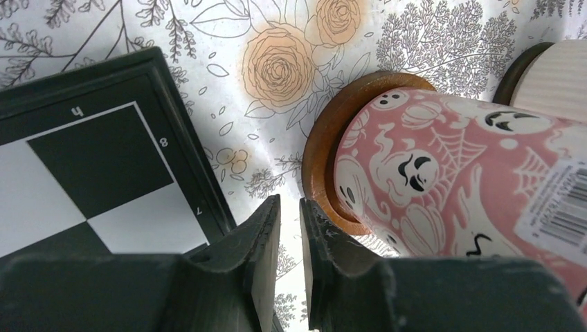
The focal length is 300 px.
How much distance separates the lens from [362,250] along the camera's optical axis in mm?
82

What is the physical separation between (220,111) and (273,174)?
47mm

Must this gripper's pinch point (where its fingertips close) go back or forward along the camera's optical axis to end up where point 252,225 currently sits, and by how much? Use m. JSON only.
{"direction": "back", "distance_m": 0.049}

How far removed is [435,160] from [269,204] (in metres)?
0.068

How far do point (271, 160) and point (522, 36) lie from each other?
214 millimetres

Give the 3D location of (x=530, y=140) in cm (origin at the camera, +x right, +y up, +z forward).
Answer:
(7.8, 1.0, 9.8)

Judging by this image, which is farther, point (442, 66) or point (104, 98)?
point (442, 66)

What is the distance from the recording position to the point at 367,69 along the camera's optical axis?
17.1 centimetres

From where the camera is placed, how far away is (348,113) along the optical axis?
162 millimetres

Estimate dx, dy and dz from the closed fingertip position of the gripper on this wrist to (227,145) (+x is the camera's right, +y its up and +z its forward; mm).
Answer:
(-32, 31, 1)

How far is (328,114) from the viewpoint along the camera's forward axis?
0.535 feet

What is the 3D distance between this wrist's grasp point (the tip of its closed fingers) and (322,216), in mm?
38

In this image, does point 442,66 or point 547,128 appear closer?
point 547,128

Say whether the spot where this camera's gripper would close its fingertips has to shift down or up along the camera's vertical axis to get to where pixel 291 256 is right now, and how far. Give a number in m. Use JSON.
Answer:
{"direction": "down", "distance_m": 0.041}

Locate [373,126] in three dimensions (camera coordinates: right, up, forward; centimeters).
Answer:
(3.9, 2.1, 14.6)

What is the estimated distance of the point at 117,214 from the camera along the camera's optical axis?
0.119 metres

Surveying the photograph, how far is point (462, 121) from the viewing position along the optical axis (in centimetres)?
11.9

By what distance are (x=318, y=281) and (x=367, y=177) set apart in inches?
3.13

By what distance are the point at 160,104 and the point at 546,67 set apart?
25.3cm

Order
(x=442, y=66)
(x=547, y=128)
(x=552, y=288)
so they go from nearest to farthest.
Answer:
1. (x=552, y=288)
2. (x=547, y=128)
3. (x=442, y=66)

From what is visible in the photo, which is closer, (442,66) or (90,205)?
(90,205)

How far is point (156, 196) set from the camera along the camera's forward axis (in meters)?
0.124

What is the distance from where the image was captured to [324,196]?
7.08 inches

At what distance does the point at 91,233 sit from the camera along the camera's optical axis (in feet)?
0.385

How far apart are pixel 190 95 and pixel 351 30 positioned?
9.0 cm

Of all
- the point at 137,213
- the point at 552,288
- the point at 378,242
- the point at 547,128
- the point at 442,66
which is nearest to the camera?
the point at 552,288

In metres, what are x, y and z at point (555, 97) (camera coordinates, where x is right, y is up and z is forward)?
(0.178, 0.049, 0.201)
